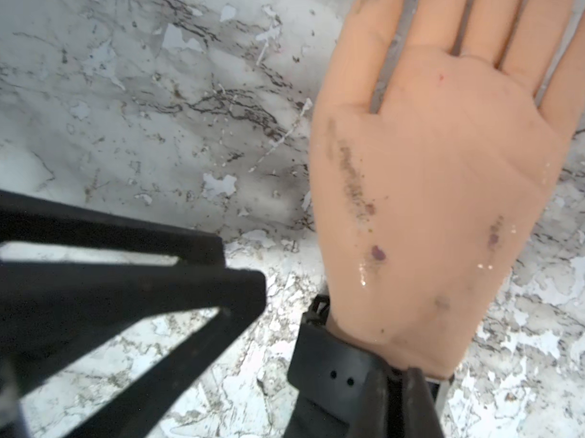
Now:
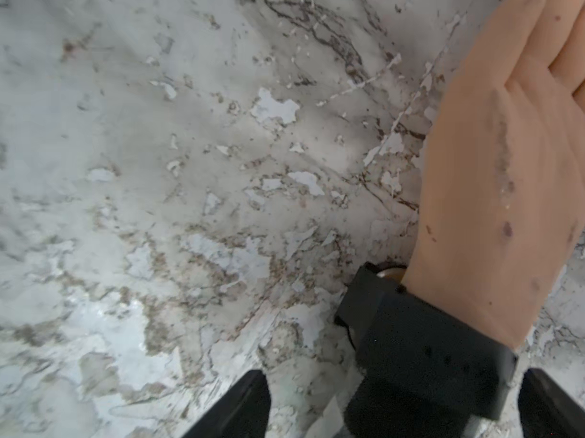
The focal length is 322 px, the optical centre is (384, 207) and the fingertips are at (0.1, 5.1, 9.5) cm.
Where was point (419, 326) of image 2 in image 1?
[321, 352]
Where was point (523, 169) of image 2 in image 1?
[385, 186]
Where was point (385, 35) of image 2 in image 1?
[291, 88]
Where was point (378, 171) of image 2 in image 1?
[314, 212]
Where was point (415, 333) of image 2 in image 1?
[319, 359]
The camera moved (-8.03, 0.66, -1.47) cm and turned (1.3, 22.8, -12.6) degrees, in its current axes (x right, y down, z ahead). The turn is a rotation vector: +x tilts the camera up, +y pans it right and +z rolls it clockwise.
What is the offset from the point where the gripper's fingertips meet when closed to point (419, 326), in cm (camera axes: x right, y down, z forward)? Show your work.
Match in image 1: (321, 352)
Lens distortion: small
Without the rotation = (321, 352) rotated by (-1.3, -22.8, 12.6) degrees = (126, 355)
Parallax in x = 126 − 419 = -293 px
Pixels from centre = 126 − 384 = -258 px
Depth = (focal length × move right − pixels from centre × move ahead) / parallax = (322 × (-8.03) − (-258) × (-1.47)) / (-293) = (-2585.66 − 379.26) / (-293) = -2964.92 / (-293) = 10.1 cm
Right of the camera ≈ 1.1 cm
Down from the camera ≈ 3.5 cm
From the fingertips = (right, down, depth) − fingertips = (1.1, 3.5, 10.1) − (0.1, 5.1, 9.5) = (1.0, -1.6, 0.6) cm
Between the fingers? maybe
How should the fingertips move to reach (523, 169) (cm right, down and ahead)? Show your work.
Match in image 1: (385, 186)
Lens distortion: small
Without the rotation = (385, 186) rotated by (-1.3, -22.8, 12.6) degrees = (255, 178)
Parallax in x = 255 − 523 = -268 px
Pixels from centre = 255 − 384 = -129 px
Depth = (focal length × move right − pixels from centre × move ahead) / parallax = (322 × (-8.03) − (-129) × (-1.47)) / (-268) = (-2585.66 − 189.63) / (-268) = -2775.29 / (-268) = 10.4 cm
Right of the camera = (x − centre x) × depth / focal length = (523 − 384) × 10.4 / 322 = 4.5 cm
Down from the camera = (y − centre y) × depth / focal length = (169 − 207) × 10.4 / 322 = -1.2 cm
From the fingertips = (right, down, depth) − fingertips = (4.5, -1.2, 10.4) − (0.1, 5.1, 9.5) = (4.4, -6.3, 0.9) cm
Between the fingers? no
